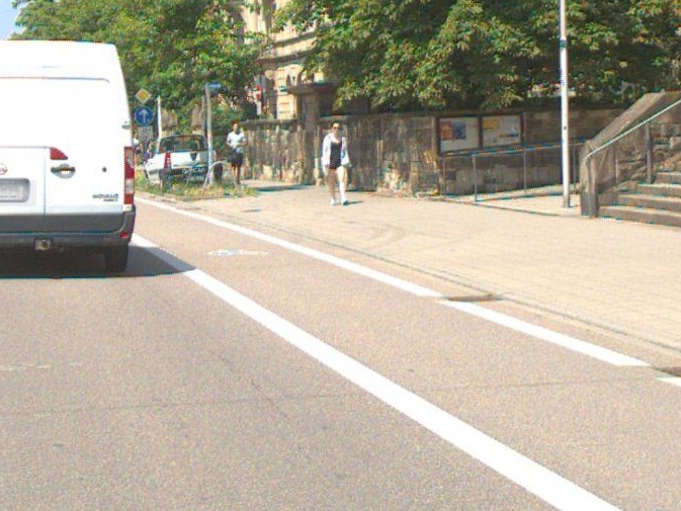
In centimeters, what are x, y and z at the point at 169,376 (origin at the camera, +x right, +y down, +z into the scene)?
(-109, 73, 1040)

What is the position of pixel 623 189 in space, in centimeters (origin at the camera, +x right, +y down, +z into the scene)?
(442, -100, 2580)

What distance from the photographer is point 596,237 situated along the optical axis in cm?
2071

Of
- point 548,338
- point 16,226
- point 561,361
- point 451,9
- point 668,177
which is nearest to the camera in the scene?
point 561,361

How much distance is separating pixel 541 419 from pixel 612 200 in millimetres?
16818

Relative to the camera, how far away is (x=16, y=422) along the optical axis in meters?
8.74

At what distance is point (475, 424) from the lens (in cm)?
880

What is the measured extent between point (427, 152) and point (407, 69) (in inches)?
69.5

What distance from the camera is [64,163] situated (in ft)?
56.4

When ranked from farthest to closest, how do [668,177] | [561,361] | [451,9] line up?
[451,9], [668,177], [561,361]

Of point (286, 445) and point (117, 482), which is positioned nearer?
point (117, 482)

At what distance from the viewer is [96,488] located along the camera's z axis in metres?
7.59

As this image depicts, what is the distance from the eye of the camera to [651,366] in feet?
36.4

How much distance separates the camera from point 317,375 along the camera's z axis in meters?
10.5

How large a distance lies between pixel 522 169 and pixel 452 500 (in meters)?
28.2

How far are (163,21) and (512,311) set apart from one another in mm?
27772

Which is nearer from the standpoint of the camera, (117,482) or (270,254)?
(117,482)

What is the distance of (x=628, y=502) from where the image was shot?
6996 millimetres

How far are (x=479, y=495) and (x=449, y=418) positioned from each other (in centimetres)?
189

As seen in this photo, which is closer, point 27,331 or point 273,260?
point 27,331

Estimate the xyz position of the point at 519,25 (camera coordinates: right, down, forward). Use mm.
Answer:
(3620, -4417, 32972)

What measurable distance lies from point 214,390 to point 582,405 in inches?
86.2

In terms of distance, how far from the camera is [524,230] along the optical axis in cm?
2212
